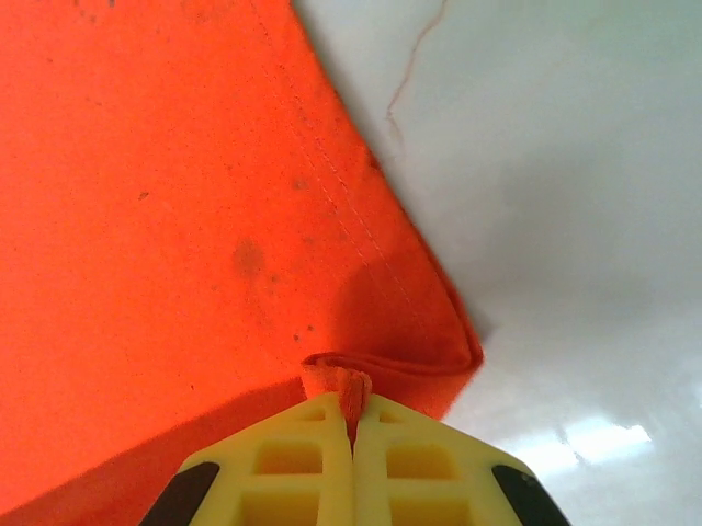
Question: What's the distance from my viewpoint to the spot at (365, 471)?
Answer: 6.3 centimetres

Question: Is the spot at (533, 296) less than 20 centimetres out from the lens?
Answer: yes

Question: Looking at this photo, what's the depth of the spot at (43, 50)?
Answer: 16.9 centimetres

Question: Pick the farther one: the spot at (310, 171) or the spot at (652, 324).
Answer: the spot at (310, 171)

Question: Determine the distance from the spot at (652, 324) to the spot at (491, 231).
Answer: 4.3 centimetres

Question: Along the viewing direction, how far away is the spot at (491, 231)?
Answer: 11.3 centimetres

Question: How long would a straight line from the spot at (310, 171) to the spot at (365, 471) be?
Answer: 9.0 centimetres

